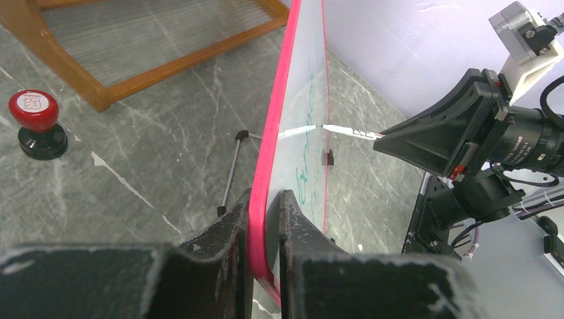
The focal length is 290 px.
Ignoring sideways offset, the white marker at pixel 361,134 is ahead of the fingertips along the tool axis by 16 cm.
The straight-line distance between the gripper tips and the board at pixel 294,145 is 4 cm.
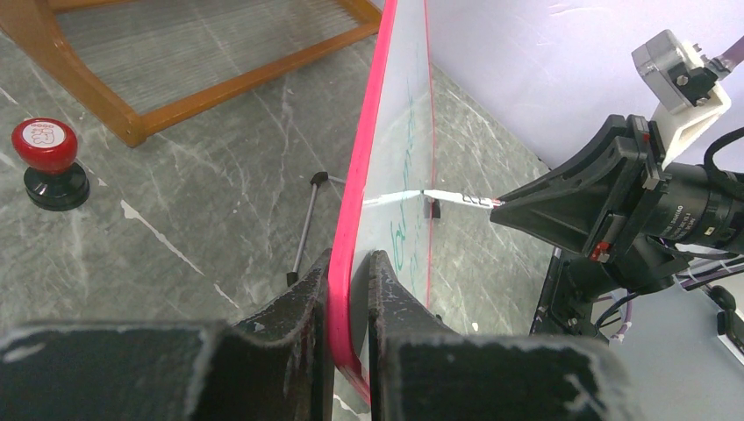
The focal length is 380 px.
Ignoring sideways offset, the whiteboard at pixel 381,153 is ahead of the fingertips along the tool axis by 3 cm.
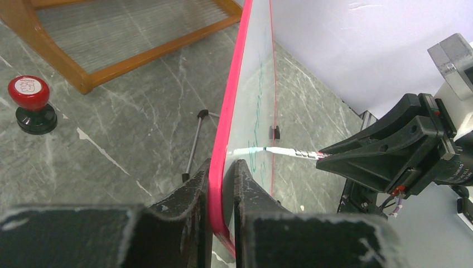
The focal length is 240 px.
Ignoring sideways offset, the marker at pixel 314,156 is ahead of the fingertips along the tool axis by 8 cm.
